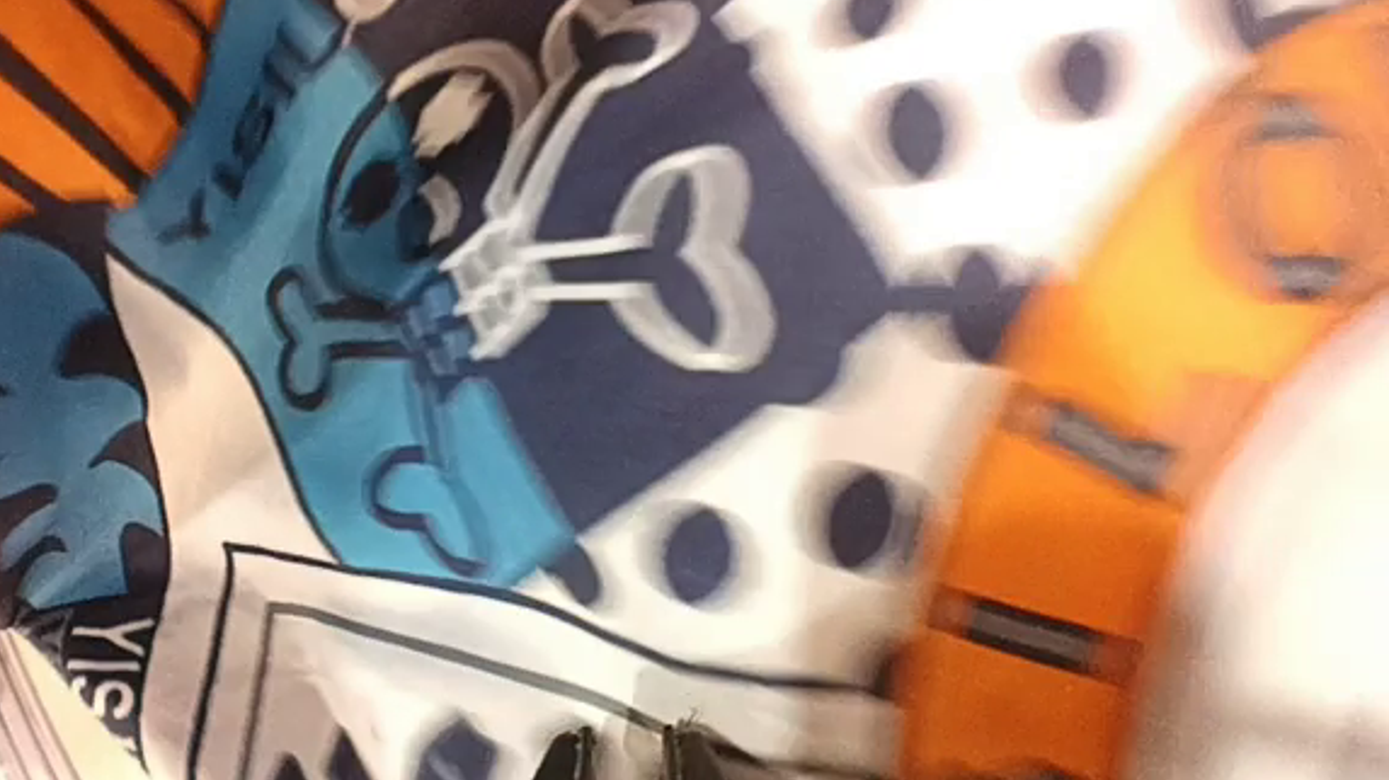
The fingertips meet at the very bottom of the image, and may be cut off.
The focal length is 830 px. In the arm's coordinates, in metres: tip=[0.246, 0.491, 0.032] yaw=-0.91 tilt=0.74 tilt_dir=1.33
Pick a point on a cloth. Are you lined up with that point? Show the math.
Cloth: pixel (454, 318)
Spot straight below the gripper: (684, 728)
Gap right in the picture ≈ -0.033 m
Gap up in the picture ≈ 0.061 m
Picture right, in the arm's axes = (cos(yaw), sin(yaw)) = (cos(-0.91), sin(-0.91)) = (0.614, -0.790)
Picture up, in the arm's axes = (-sin(yaw), cos(yaw)) = (0.790, 0.614)
Move = gap right * picture right + gap up * picture up = -0.033 * (0.614, -0.790) + 0.061 * (0.790, 0.614) = (0.028, 0.064) m
New position = tip + move = (0.246, 0.491) + (0.028, 0.064) = (0.274, 0.555) m
Distance to move = sqrt(0.028^2 + 0.064^2) = 0.070 m
Lined up (within 0.02 m)? 0.070 >= 0.02, so no
